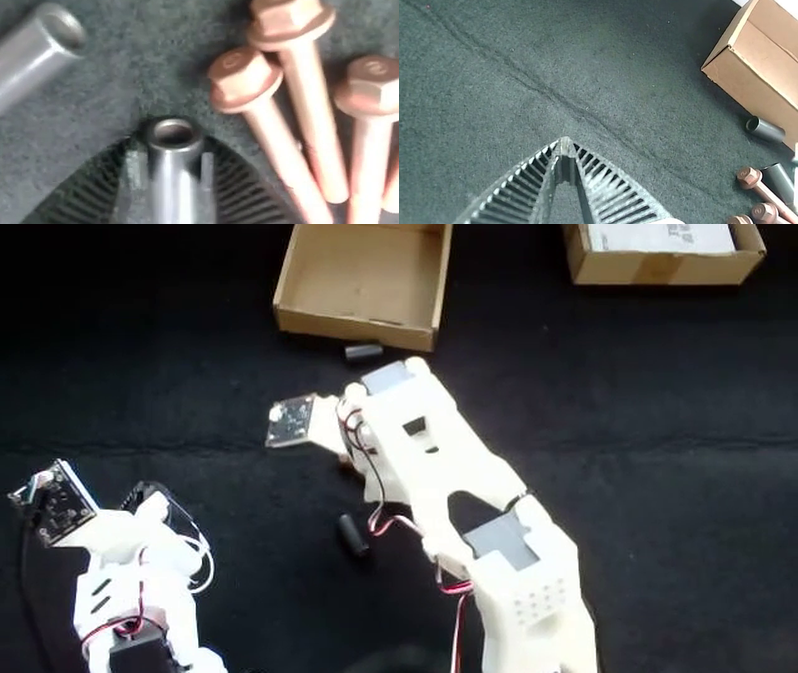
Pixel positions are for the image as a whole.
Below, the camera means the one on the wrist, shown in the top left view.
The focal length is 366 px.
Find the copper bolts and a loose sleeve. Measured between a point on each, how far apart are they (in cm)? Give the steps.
Copper bolts: pixel (292, 15), depth ~ 10.6 cm
Loose sleeve: pixel (21, 59), depth ~ 11.9 cm
Difference across the image ~ 8.4 cm
Depth difference = 11.9 - 10.6 = 1.3 cm
Straight-line distance = sqrt(difference across the image**2 + depth difference**2) = sqrt(8.4**2 + 1.3**2) = 8.5 cm
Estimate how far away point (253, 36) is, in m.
0.117
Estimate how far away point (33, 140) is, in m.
0.142
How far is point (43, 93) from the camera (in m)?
0.135
